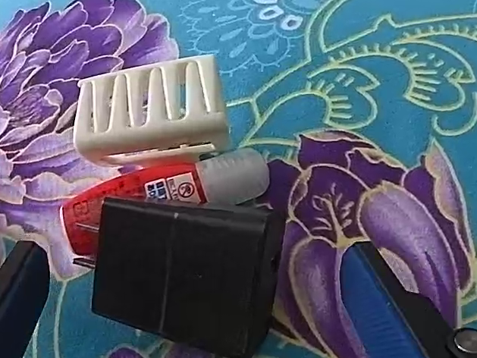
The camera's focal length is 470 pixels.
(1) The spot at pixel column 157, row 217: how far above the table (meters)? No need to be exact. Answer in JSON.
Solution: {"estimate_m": 0.04}
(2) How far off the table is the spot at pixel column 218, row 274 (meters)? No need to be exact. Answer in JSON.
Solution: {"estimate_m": 0.03}
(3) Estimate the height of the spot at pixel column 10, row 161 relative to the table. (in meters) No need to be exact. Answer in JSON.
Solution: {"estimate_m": 0.00}
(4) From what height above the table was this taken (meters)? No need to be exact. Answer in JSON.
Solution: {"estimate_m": 0.14}
